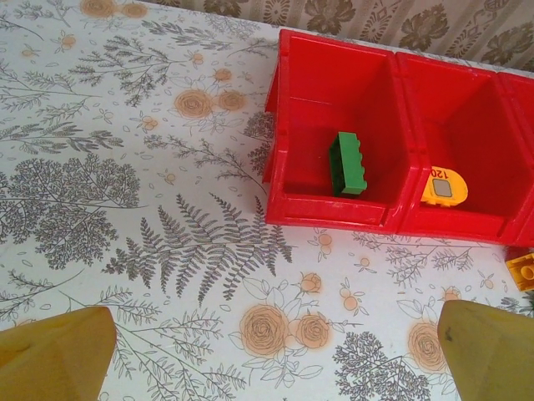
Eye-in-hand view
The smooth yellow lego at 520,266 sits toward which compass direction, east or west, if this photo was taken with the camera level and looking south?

West.

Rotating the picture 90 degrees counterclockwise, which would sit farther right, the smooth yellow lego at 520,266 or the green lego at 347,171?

The smooth yellow lego.

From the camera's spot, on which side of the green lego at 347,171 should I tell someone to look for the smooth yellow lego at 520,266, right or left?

Right.

